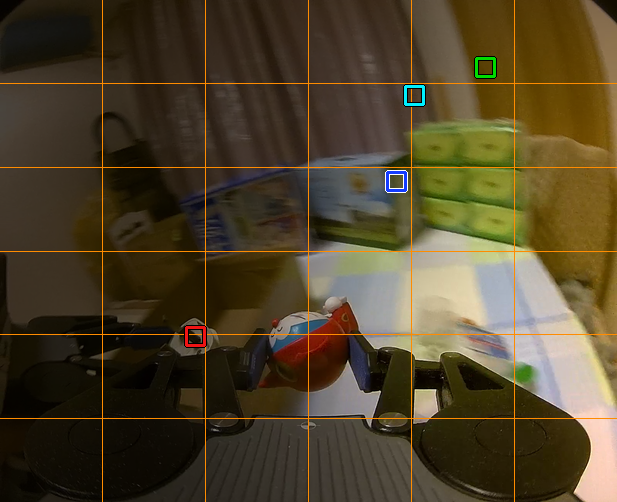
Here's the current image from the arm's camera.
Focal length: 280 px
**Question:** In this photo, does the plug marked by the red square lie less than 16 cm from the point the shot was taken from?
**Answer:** No.

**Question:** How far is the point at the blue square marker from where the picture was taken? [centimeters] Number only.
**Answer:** 58.2

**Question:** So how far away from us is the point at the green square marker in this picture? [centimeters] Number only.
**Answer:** 49.6

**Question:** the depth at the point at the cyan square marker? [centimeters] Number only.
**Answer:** 124.6

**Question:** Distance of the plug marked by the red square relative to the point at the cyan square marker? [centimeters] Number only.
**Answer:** 153.9

